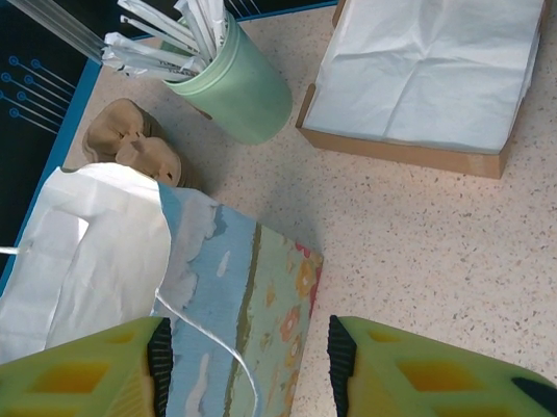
Would pushing the brown cardboard carrier toward the mint-green cup send it rightward in this image? No.
Is it accurate to tell a viewer of this photo that the brown cardboard carrier sits on the left side of the mint-green cup? No.
